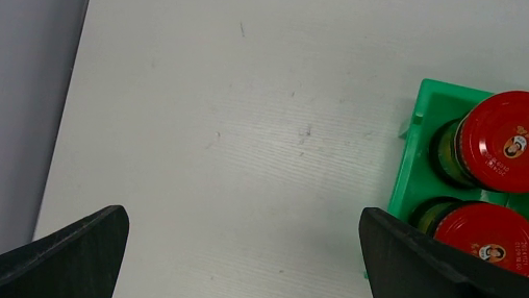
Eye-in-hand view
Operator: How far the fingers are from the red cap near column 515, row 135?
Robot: 0.204m
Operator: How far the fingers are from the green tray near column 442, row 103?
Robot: 0.247m
